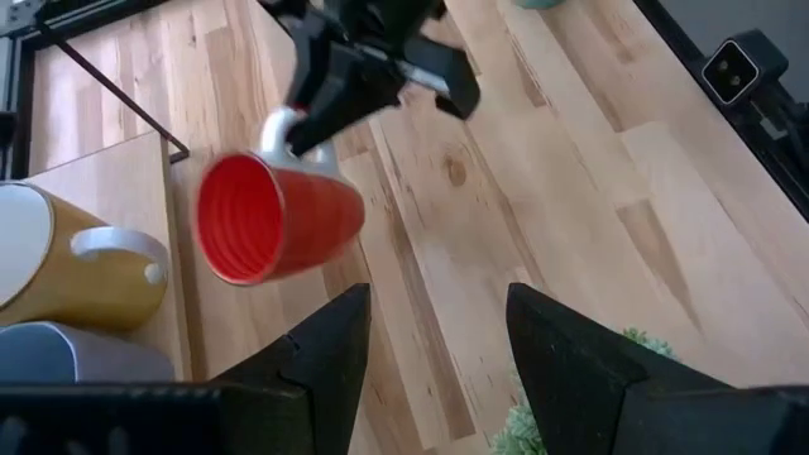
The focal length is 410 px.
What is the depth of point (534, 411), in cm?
9.1
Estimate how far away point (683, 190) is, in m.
0.36
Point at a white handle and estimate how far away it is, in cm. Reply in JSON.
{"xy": [94, 240], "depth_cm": 25.7}
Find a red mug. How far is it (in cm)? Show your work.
Location: (259, 185)
Edge pixels: (210, 264), (336, 157)
Apparent span = sqrt((336 - 210)^2 + (264 - 157)^2) = 165 px
Physical span: about 11.8 cm
Distance = focal length * physical span / apparent span = 410 * 11.8 / 165 = 29.3 cm
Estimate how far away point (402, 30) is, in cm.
25.9
